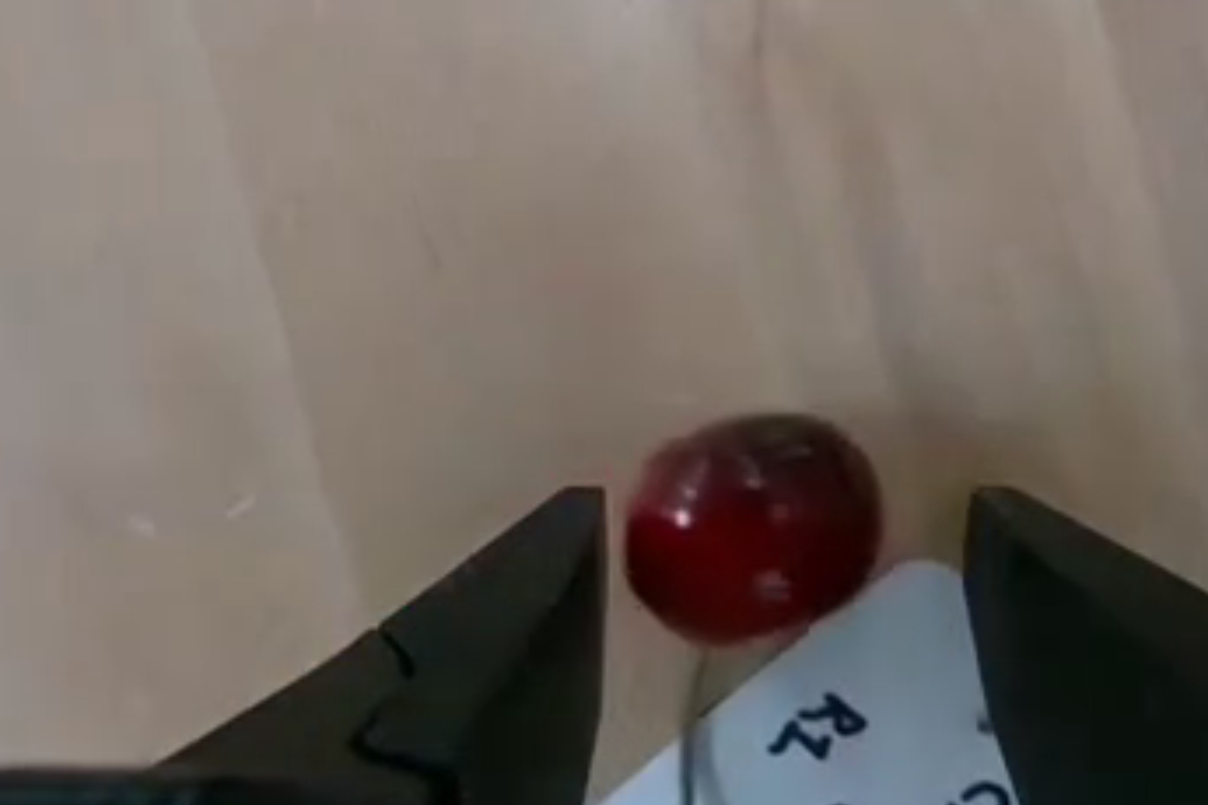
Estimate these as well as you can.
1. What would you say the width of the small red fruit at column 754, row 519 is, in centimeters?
Maybe 2.3 cm.
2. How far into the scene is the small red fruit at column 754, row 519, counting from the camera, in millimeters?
It's 99 mm away.
